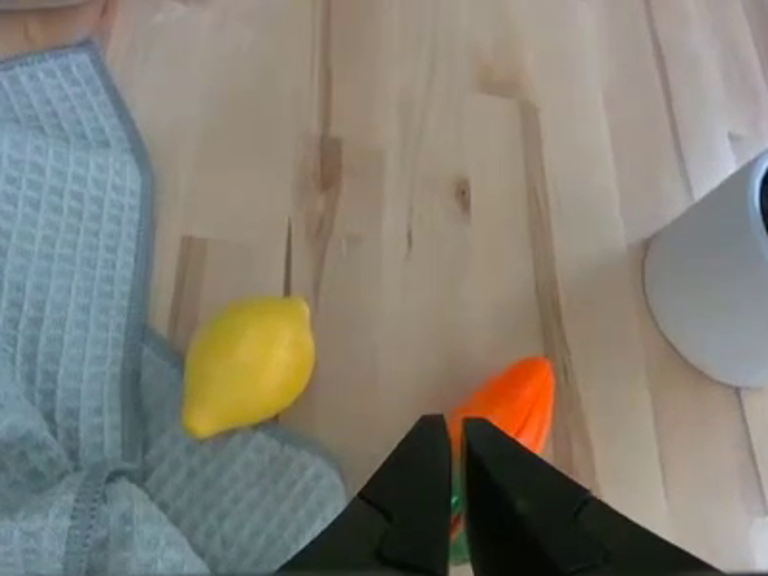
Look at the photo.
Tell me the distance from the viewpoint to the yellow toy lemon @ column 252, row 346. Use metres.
0.216 m
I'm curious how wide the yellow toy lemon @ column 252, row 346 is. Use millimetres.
43 mm
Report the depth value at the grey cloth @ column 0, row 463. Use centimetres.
17.4 cm
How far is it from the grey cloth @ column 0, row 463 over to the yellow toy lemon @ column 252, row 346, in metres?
0.080 m
